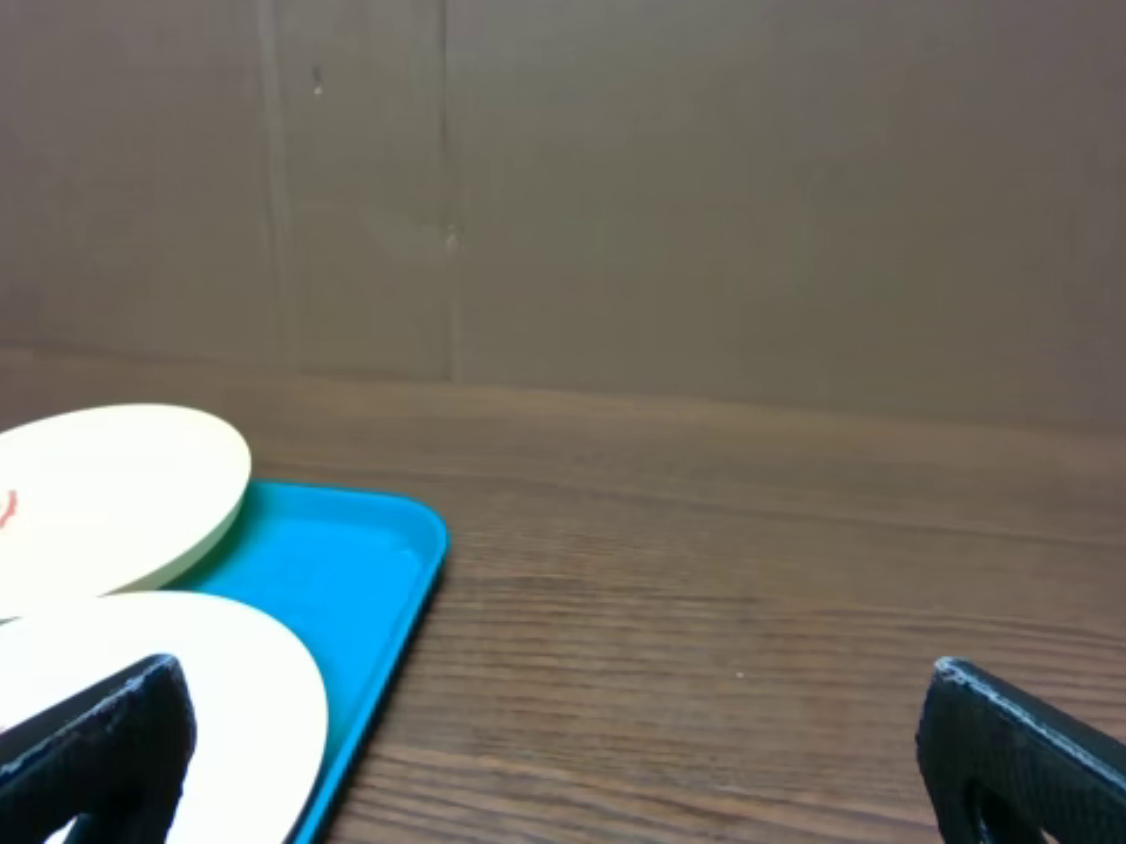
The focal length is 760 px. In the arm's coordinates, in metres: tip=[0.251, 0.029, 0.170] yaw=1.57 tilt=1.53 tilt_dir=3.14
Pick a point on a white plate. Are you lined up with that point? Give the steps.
White plate: pixel (254, 681)
Going straight down, the gripper lands: below the image
Gap right in the image ≈ -0.122 m
Gap up in the image ≈ 0.168 m
Image right, in the arm's axes = (cos(yaw), sin(yaw)) = (cos(1.57), sin(1.57)) = (0.001, 1.000)
Image up, in the arm's axes = (-sin(yaw), cos(yaw)) = (-1.000, 0.001)
Move = gap right * image right + gap up * image up = -0.122 * (0.001, 1.000) + 0.168 * (-1.000, 0.001) = (-0.168, -0.122) m
New position = tip + move = (0.251, 0.029) + (-0.168, -0.122) = (0.083, -0.093) m
Length of the move = sqrt((-0.168)^2 + (-0.122)^2) = 0.208 m
Lined up (within 0.02 m)? 0.208 >= 0.02, so no
